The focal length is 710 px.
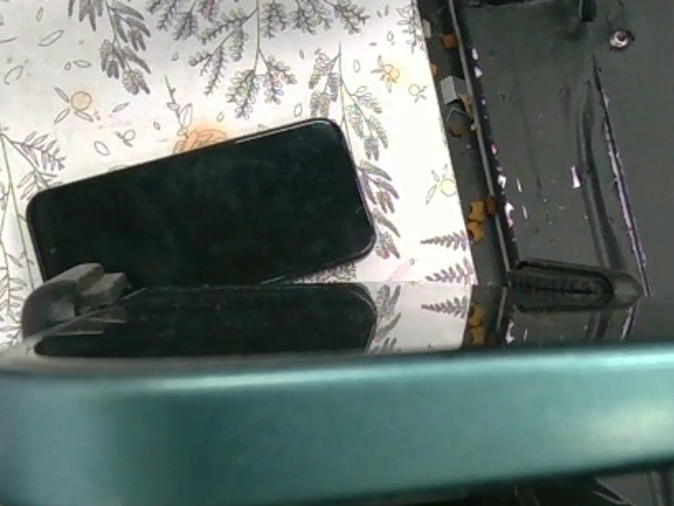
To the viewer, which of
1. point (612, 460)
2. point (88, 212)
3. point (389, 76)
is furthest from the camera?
point (389, 76)

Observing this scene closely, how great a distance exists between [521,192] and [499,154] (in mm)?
22

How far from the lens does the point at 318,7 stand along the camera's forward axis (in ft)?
1.204

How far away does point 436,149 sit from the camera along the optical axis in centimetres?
34.8

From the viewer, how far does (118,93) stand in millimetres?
357

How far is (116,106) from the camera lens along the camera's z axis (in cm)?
35.5

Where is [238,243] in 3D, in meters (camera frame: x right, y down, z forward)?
(-0.044, -0.003, 0.332)

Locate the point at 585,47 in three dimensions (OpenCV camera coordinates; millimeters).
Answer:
(126, -104, 357)

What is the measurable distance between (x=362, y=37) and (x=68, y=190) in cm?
15.7

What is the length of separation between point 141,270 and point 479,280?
15.5 centimetres

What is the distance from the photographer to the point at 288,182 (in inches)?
13.31

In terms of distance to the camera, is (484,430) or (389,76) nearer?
(484,430)

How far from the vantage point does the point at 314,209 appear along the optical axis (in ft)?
1.099

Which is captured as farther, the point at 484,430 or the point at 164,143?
the point at 164,143

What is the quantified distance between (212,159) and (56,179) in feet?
0.236

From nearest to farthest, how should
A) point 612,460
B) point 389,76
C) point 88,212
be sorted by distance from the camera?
1. point 612,460
2. point 88,212
3. point 389,76

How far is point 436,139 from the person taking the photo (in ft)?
1.146

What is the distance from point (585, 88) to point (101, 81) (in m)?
0.235

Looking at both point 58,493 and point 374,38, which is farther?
point 374,38

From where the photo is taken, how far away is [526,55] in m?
0.357

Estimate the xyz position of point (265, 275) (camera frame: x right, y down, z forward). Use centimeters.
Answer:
(-3.1, 1.1, 32.8)

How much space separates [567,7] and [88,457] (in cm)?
37.2

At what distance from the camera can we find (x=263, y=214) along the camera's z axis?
1.098ft
